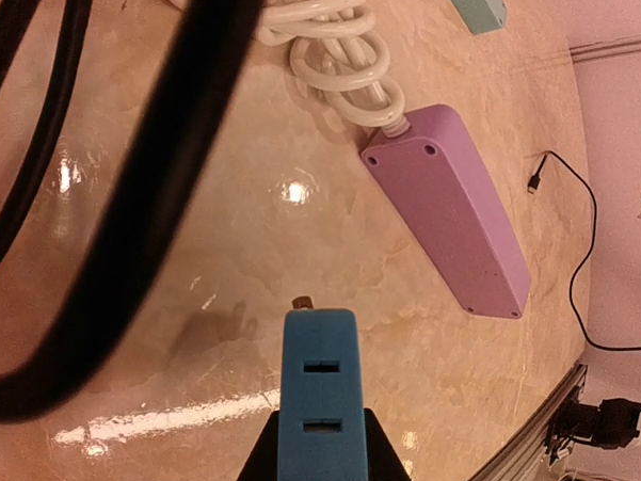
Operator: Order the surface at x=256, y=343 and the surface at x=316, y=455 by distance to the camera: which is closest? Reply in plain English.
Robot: It looks like the surface at x=316, y=455 is nearer.
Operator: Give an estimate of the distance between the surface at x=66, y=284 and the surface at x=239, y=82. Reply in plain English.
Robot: approx 10.6 centimeters
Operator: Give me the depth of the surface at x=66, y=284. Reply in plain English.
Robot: Around 10.8 centimeters.
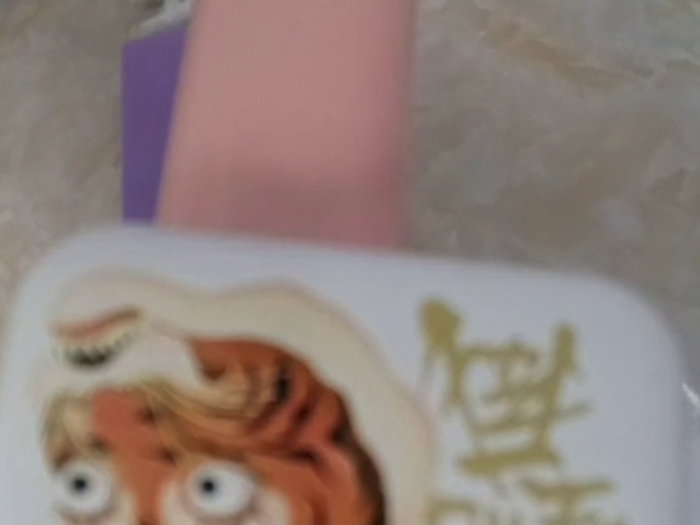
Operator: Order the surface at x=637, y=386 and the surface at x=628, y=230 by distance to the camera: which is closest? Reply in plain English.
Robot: It looks like the surface at x=637, y=386 is nearer.
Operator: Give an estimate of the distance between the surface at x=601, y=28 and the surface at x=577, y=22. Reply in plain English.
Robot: approx 0.9 centimeters
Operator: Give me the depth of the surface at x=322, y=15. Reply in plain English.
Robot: Around 10.0 centimeters.
